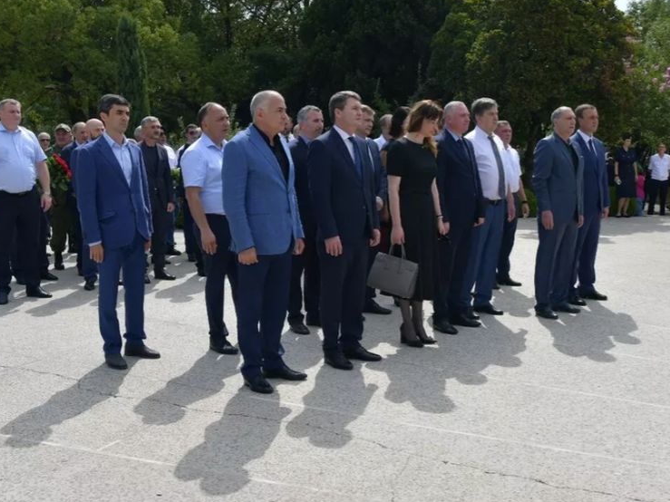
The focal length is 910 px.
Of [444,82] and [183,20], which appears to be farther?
[183,20]

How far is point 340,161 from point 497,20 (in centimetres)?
1563

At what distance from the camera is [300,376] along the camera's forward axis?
646cm

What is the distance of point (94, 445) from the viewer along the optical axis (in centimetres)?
513

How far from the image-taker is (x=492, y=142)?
874cm

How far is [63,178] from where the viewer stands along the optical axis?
39.5 feet

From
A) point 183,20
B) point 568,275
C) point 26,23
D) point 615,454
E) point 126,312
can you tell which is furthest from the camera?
point 183,20

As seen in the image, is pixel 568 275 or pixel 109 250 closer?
pixel 109 250

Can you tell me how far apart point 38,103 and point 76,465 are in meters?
33.4

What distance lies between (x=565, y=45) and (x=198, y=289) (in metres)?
12.6

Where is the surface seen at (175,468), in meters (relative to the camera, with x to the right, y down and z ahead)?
(-0.82, 1.12, 4.76)

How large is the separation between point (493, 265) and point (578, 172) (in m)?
1.25

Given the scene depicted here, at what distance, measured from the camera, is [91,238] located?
6.85 m

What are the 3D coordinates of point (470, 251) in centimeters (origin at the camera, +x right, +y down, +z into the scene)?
(128, 0, 853)

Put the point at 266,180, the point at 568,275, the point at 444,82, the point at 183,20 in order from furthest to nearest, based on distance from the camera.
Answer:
1. the point at 183,20
2. the point at 444,82
3. the point at 568,275
4. the point at 266,180

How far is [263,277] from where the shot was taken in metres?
6.16

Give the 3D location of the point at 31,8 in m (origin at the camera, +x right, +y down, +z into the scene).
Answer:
(-10.54, -8.45, 32.28)

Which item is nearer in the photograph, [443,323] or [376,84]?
[443,323]

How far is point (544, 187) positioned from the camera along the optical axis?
8.75 m

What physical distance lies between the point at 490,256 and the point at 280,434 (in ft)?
14.0

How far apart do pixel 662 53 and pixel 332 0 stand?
11985mm

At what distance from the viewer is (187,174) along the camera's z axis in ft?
25.0

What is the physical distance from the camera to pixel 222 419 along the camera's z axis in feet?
18.3
